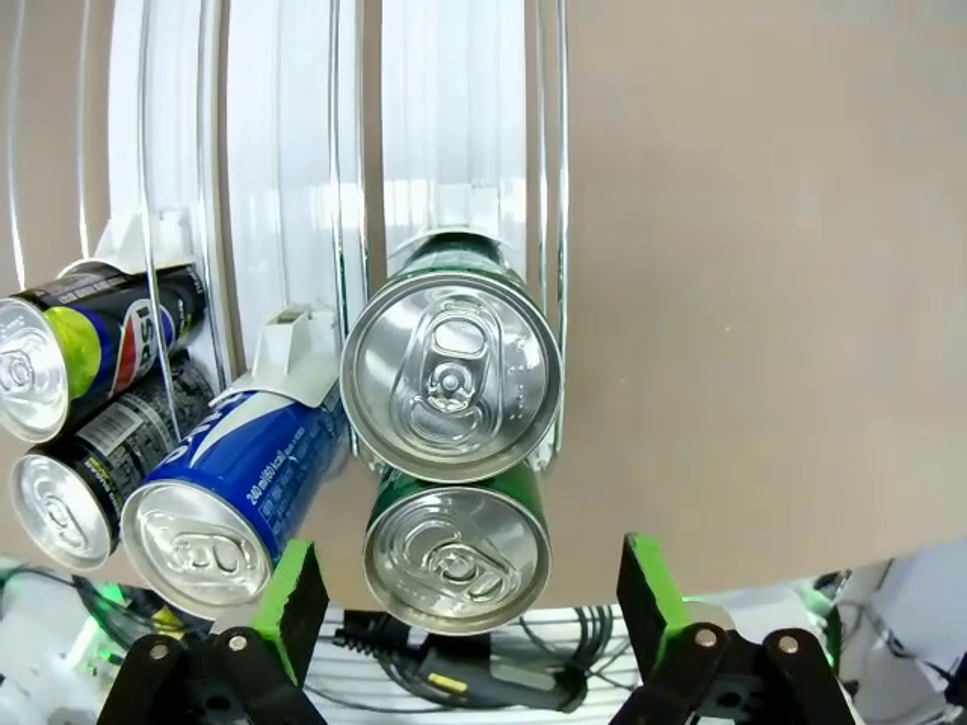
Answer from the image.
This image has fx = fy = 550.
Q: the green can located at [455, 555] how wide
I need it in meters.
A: Close to 0.050 m.
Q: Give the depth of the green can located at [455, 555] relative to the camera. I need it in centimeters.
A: The camera is 13.9 cm from the green can located at [455, 555].
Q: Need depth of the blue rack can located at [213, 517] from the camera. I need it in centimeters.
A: I'd estimate 13.6 cm.
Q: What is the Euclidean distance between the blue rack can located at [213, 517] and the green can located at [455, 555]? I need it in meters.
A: roughly 0.067 m
